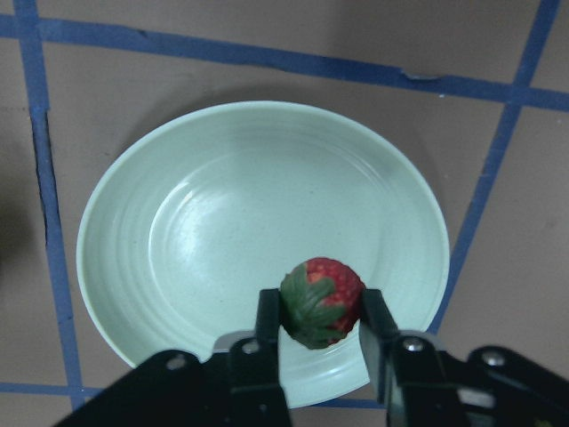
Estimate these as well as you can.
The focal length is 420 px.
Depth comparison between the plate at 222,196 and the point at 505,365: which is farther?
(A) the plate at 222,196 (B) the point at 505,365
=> (A) the plate at 222,196
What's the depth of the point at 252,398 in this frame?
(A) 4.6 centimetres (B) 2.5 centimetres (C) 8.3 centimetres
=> (C) 8.3 centimetres
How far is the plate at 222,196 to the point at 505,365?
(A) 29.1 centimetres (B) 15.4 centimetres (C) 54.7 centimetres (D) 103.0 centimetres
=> (B) 15.4 centimetres
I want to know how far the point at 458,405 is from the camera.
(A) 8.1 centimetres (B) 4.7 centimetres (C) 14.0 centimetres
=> (A) 8.1 centimetres
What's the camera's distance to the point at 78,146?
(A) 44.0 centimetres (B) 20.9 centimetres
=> (B) 20.9 centimetres
